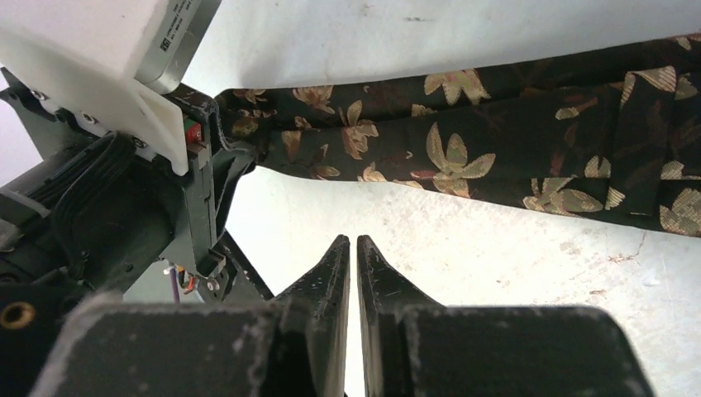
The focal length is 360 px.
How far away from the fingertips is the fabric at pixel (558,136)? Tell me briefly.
About 0.089 m straight-line.
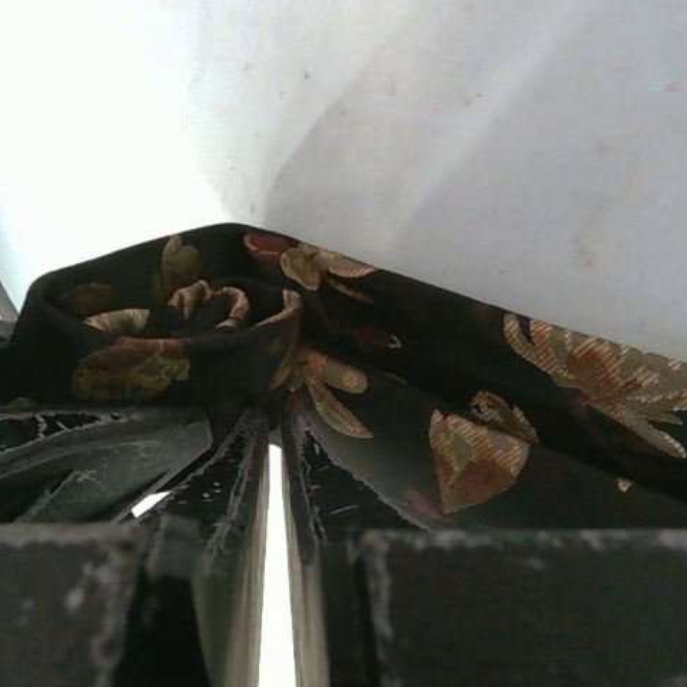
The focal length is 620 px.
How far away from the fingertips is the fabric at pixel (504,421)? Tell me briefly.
About 0.053 m straight-line.
